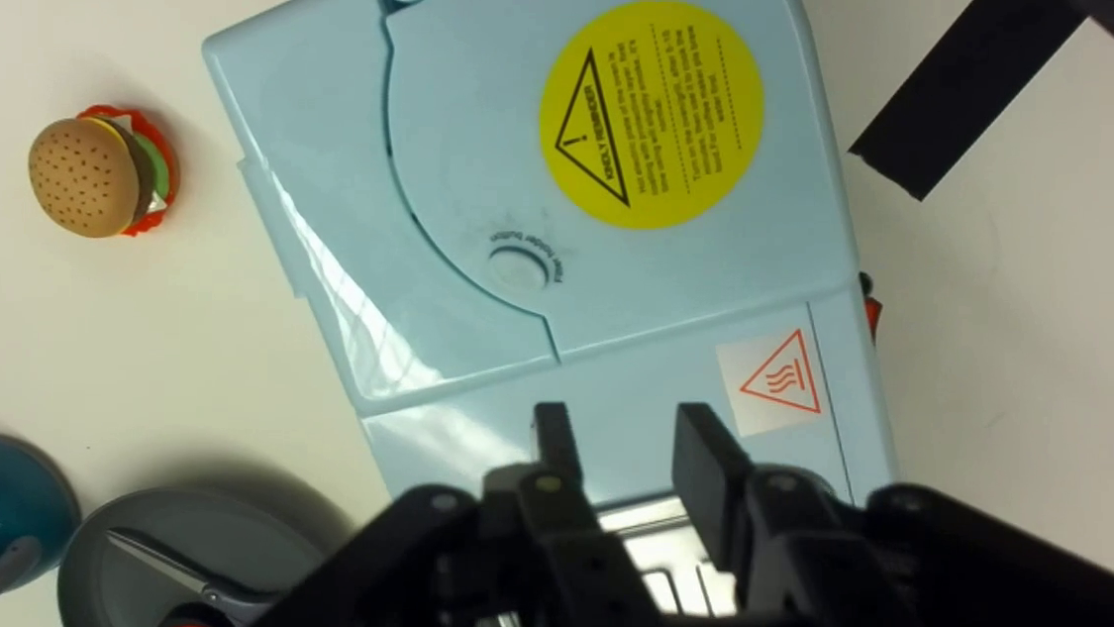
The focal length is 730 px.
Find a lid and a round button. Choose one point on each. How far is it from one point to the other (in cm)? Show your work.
Lid: at (471, 159), depth: about 22.8 cm
Round button: at (520, 267), depth: about 23.7 cm
Difference across the image: about 3.6 cm
Depth difference = 23.7 - 22.8 = 0.9 cm
Total distance = sqrt(difference across the image^2 + depth difference^2) = sqrt(3.6^2 + 0.9^2) = 3.7 cm
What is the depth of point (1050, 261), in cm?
41.1
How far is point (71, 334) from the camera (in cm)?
53.1
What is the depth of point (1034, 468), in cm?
45.6
